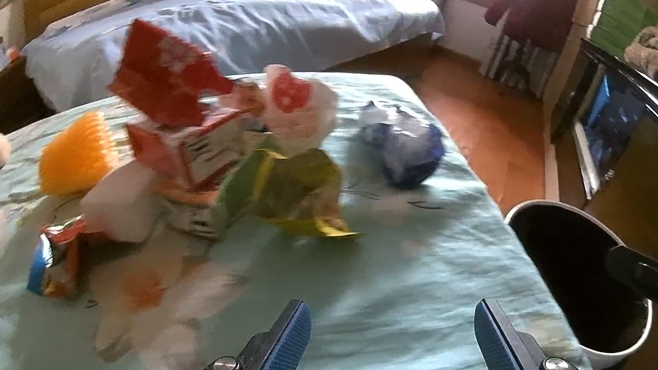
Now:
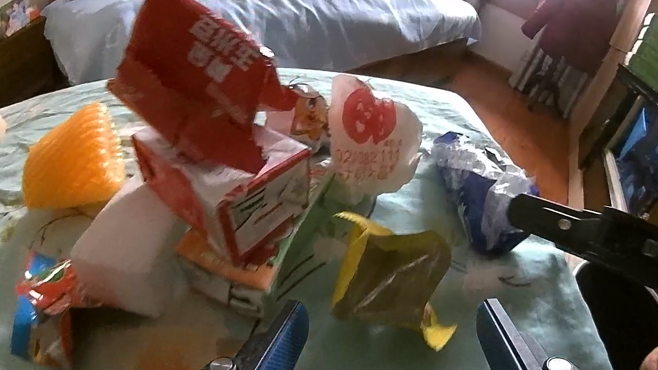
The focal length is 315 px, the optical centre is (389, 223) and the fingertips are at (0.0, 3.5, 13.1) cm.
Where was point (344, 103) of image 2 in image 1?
[272, 85]
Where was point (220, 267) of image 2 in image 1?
[182, 196]
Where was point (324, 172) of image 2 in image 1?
[261, 135]
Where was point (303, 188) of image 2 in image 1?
[239, 140]
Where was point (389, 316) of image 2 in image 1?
[306, 226]
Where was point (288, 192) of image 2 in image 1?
[227, 141]
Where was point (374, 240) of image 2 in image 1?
[287, 168]
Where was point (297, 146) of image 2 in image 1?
[231, 111]
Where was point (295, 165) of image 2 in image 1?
[229, 121]
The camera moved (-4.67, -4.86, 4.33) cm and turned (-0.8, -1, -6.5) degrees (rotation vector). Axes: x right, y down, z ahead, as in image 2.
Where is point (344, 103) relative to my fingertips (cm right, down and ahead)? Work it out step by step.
Match in image 1: (272, 85)
Lens distortion: too large to triangulate
Depth by eye ≈ 16.4 cm
Right of the camera ≈ -2.5 cm
Down from the camera ≈ -6.6 cm
From the fingertips = (right, down, depth) - fingertips = (-2.5, -6.6, 16.4) - (0.0, 3.5, 13.1) = (-2.5, -10.1, 3.3) cm
Between the fingers? no
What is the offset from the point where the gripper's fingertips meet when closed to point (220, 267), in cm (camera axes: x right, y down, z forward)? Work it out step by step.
Match in image 1: (182, 196)
Lens distortion: too large to triangulate
Depth by eye ≈ 11.1 cm
Right of the camera ≈ -6.7 cm
Down from the camera ≈ 1.8 cm
From the fingertips = (right, down, depth) - fingertips = (-6.7, 1.8, 11.1) - (0.0, 3.5, 13.1) = (-6.7, -1.7, -2.0) cm
Between the fingers? no
